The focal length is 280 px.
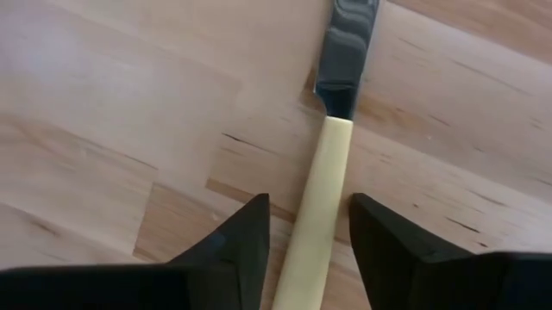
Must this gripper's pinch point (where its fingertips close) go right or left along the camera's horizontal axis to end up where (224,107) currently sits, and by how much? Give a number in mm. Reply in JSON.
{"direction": "left", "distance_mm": 30}

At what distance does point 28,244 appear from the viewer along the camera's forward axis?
0.384ft

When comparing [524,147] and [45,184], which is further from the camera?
[45,184]

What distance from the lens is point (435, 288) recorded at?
0.053 metres

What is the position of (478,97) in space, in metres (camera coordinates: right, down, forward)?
(0.060, -0.018, 0.084)

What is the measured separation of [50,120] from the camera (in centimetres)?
10.4

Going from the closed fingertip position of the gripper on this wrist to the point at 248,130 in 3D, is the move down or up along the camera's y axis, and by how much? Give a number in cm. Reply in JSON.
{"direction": "up", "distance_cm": 2.7}

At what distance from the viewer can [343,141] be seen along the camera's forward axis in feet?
0.290

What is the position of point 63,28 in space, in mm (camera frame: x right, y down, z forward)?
(-76, -44, 96)

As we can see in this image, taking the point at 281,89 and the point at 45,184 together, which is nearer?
the point at 281,89

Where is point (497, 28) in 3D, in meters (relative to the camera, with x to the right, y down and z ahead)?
(0.063, -0.037, 0.080)

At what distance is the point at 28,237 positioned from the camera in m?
0.116

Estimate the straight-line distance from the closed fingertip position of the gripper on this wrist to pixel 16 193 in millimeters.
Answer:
118

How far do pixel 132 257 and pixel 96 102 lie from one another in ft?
0.205

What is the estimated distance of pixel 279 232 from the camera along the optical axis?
0.330ft

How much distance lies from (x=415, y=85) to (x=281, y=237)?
6.7 centimetres

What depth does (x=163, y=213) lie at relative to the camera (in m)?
0.107

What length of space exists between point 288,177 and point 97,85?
76 mm

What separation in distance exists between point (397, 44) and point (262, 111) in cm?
4.6

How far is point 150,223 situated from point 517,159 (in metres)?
0.130

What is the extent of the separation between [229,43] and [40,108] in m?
0.077

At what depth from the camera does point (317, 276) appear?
9.5 centimetres

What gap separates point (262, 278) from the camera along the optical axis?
8.5cm

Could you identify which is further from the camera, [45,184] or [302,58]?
[45,184]

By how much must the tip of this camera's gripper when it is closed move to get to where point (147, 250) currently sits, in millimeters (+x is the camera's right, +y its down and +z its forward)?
(-64, 19, 2)
